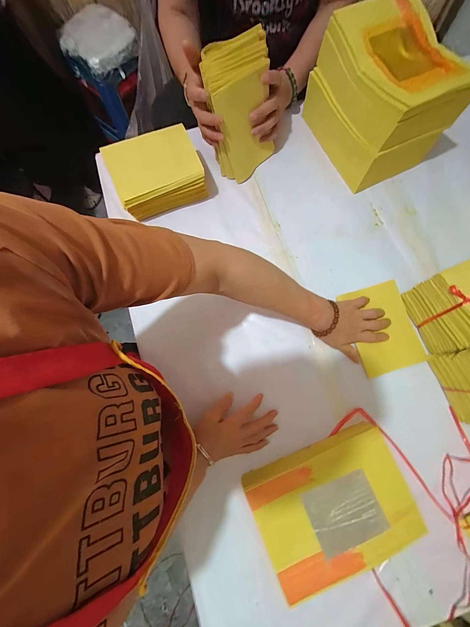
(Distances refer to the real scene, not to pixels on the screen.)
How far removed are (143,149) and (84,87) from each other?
1.26m

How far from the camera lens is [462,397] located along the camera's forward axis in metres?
0.39

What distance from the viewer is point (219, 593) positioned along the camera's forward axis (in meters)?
0.38

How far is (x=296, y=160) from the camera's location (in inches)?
21.72

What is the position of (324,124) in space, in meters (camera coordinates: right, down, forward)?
(0.203, -0.425, 0.574)

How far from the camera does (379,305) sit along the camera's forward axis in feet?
1.54

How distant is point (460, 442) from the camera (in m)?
0.42

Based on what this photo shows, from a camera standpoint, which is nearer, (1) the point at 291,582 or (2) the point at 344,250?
(1) the point at 291,582

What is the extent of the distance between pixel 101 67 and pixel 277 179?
3.823 feet

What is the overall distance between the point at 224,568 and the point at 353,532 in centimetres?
20.7

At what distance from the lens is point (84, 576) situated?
0.520ft

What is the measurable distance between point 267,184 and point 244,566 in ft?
2.28

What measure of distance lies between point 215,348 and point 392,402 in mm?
388

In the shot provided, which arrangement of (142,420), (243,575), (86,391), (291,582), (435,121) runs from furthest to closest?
(435,121)
(243,575)
(291,582)
(142,420)
(86,391)

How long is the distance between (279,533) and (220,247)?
40.6 centimetres

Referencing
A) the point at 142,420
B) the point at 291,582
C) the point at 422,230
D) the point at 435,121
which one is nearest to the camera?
the point at 142,420

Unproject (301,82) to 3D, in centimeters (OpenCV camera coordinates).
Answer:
(14.9, -51.0, 57.0)

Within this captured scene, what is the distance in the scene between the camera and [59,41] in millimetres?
1152

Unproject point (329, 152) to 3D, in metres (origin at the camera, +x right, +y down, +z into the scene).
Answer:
(0.224, -0.378, 0.598)

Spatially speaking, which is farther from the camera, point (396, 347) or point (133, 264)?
point (396, 347)

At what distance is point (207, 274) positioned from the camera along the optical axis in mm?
291

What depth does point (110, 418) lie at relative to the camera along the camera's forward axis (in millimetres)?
188

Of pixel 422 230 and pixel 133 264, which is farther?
pixel 422 230
